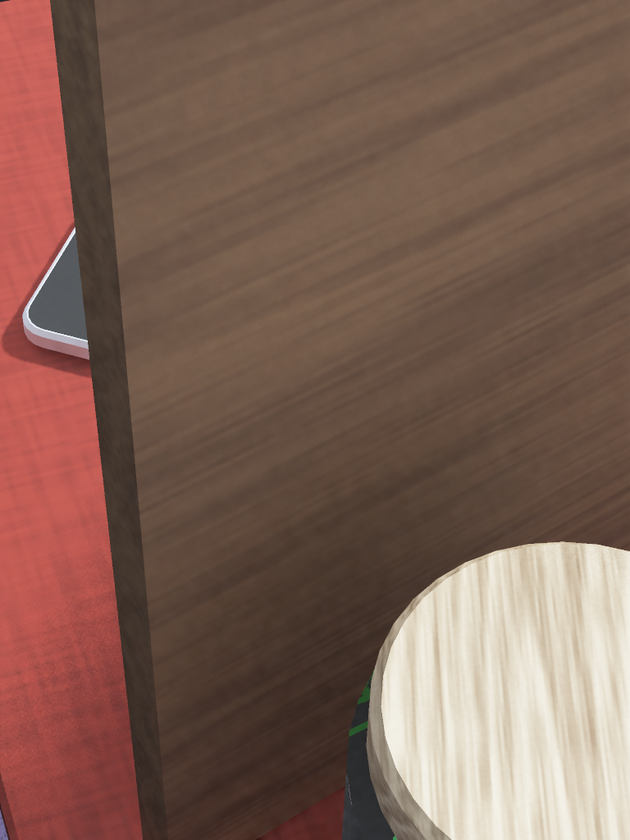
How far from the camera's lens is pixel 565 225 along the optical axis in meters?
0.343

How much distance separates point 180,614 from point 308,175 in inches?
4.17

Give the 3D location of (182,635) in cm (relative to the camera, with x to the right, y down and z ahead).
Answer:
(-2.7, 4.4, 35.8)

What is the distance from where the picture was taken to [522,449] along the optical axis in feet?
1.286

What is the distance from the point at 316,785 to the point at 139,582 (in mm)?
124

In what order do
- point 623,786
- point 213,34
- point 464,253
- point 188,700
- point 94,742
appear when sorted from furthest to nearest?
point 94,742 → point 188,700 → point 464,253 → point 623,786 → point 213,34

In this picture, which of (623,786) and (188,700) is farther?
(188,700)

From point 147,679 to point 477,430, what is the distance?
0.088 meters

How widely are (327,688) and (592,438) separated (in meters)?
0.085

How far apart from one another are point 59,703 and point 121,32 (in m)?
0.267

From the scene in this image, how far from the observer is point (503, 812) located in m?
0.287

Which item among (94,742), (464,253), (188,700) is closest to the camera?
(464,253)

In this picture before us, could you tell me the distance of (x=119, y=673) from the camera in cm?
47.9

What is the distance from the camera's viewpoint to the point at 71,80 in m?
0.257

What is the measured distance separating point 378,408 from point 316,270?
0.161 feet

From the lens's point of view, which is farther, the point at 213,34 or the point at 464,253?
the point at 464,253

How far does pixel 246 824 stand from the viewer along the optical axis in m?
0.435

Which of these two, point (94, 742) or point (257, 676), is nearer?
point (257, 676)

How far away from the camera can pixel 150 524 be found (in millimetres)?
326

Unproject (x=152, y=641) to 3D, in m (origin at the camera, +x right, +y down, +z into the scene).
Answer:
(-0.033, 0.044, 0.353)

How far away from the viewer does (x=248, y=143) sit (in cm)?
27.4

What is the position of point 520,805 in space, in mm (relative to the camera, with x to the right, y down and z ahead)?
(34, 63, 288)

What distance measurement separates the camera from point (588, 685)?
0.304 meters
